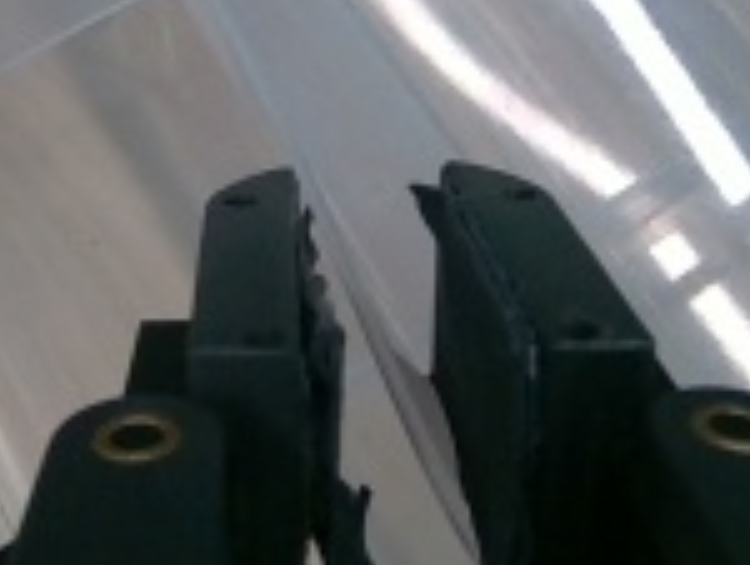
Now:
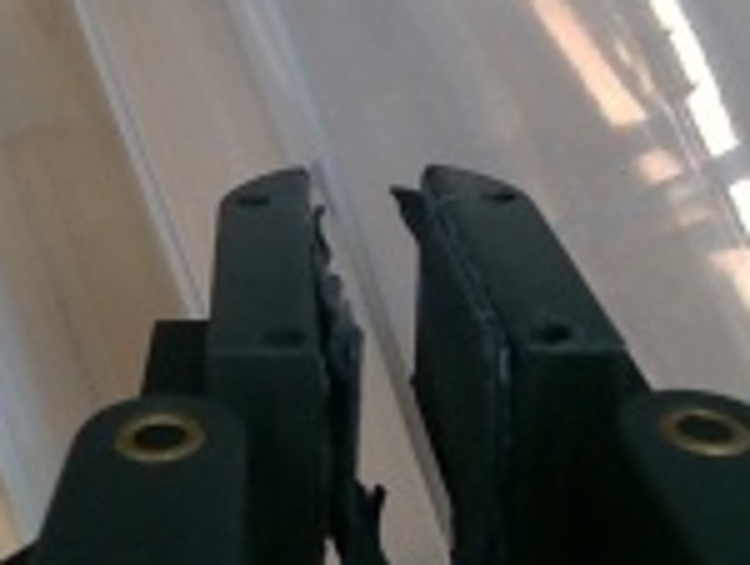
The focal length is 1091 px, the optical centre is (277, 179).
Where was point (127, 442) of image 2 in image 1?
on the gripper
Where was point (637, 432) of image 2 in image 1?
on the gripper
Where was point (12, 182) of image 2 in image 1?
out of view
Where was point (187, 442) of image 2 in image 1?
on the gripper
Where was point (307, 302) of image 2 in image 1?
on the gripper
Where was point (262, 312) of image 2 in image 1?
on the gripper
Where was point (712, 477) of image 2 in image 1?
on the gripper
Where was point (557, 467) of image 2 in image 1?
on the gripper
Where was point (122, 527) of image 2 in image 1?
on the gripper
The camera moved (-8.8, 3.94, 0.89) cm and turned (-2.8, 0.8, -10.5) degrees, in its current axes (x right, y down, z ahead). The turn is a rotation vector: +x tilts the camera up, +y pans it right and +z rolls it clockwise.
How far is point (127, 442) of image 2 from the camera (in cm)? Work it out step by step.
In image 1: it moves with the camera, so can't triangulate
Estimated depth ≈ 6.9 cm
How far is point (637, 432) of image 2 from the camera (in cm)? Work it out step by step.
In image 1: it moves with the camera, so can't triangulate
Estimated depth ≈ 6.9 cm
